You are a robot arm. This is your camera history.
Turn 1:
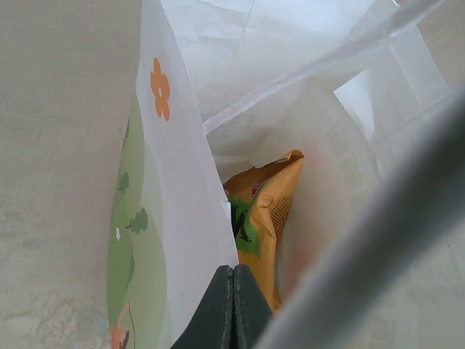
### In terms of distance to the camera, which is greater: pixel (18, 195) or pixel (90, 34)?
pixel (90, 34)

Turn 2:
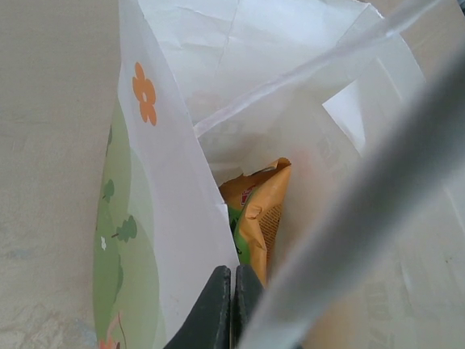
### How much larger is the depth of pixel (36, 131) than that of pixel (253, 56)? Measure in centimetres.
14.2

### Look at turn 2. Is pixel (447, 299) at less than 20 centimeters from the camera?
Yep.

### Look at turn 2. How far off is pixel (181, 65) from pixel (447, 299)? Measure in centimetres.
17.5

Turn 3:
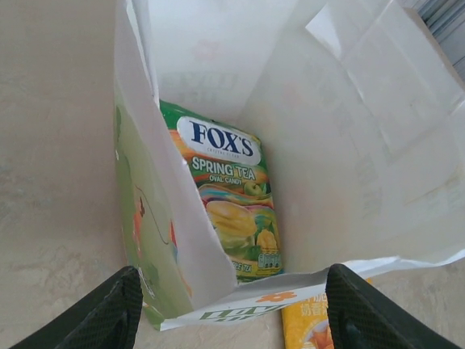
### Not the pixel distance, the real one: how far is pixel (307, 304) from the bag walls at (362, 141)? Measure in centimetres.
20.7

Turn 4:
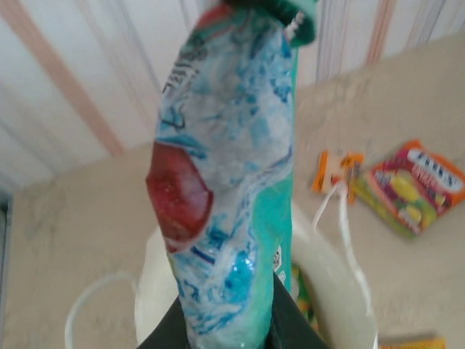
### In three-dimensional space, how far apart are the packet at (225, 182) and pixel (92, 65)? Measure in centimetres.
54.9

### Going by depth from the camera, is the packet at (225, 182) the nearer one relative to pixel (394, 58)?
Yep.

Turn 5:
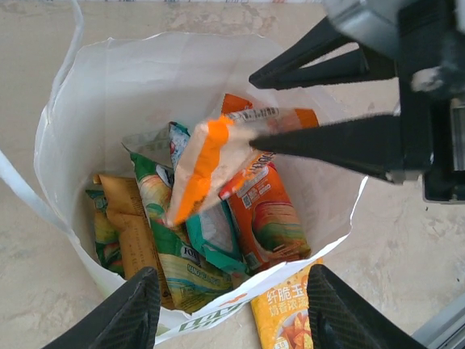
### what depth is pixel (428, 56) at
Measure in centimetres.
8.7

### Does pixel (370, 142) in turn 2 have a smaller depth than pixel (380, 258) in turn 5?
Yep.

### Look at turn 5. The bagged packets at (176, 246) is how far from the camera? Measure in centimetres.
27.7

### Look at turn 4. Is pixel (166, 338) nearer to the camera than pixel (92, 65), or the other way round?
pixel (166, 338)

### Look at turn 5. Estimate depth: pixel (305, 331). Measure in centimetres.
40.7

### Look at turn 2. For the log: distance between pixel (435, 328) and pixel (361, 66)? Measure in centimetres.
12.7

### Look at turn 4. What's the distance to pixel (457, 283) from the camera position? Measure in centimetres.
46.7

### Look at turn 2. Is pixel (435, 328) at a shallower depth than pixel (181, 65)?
Yep.

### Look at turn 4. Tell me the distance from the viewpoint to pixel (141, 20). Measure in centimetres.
48.9

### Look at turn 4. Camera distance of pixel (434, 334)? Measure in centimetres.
43.9

